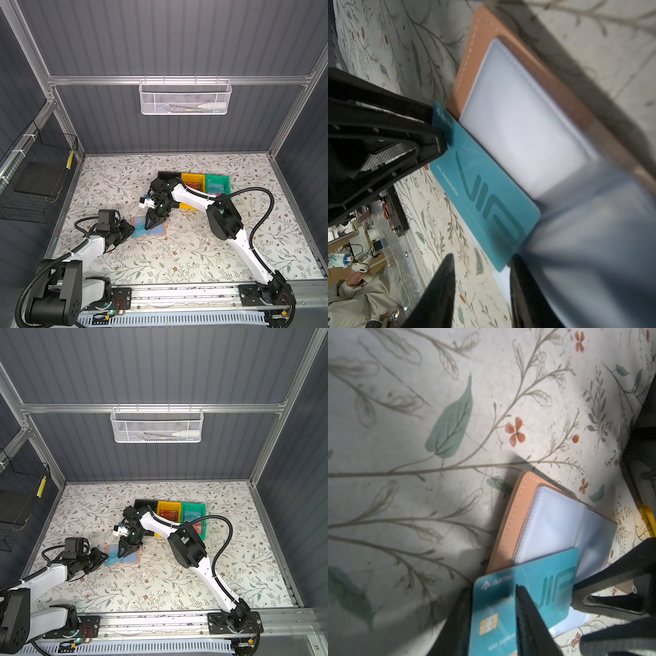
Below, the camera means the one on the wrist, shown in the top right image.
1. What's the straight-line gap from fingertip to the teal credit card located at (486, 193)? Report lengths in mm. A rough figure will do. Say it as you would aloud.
thirty-four millimetres
